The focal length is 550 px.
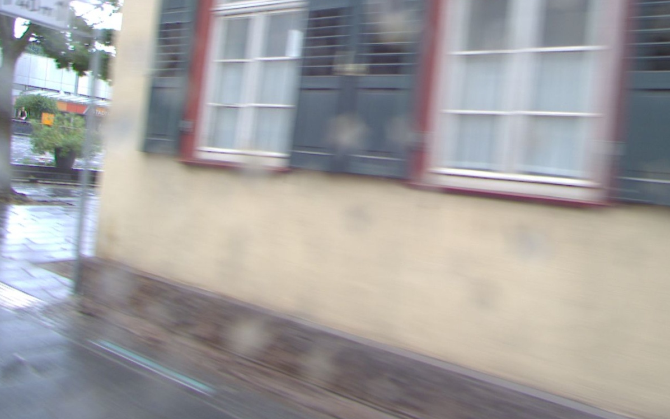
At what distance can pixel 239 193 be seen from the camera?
3822 mm

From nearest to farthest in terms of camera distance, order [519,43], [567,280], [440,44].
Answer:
1. [567,280]
2. [519,43]
3. [440,44]

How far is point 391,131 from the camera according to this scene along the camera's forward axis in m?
3.05

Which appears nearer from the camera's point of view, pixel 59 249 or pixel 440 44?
pixel 440 44

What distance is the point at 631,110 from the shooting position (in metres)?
2.30

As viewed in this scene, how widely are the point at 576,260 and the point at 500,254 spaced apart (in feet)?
1.23

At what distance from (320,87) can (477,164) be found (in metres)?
1.07

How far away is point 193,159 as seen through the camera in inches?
164

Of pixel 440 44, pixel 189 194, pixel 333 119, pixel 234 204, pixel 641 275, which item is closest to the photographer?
pixel 641 275

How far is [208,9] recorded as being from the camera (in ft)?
13.5

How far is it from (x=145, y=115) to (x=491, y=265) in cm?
300

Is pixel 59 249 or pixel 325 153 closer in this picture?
pixel 325 153

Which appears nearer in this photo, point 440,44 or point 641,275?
point 641,275

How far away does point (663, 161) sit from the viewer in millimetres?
2230

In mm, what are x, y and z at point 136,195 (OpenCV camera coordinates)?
(-1543, -107, 4474)

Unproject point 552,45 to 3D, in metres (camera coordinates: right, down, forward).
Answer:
(1.11, -0.80, 2.71)

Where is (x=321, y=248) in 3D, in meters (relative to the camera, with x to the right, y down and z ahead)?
(-0.08, 0.23, 3.37)

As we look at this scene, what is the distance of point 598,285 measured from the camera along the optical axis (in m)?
2.41

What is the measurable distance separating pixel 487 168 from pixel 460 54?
2.08 ft

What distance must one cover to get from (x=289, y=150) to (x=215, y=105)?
3.08 ft

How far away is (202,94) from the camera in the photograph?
415 cm

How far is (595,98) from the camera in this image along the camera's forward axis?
2.56m

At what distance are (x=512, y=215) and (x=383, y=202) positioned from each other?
0.75 m
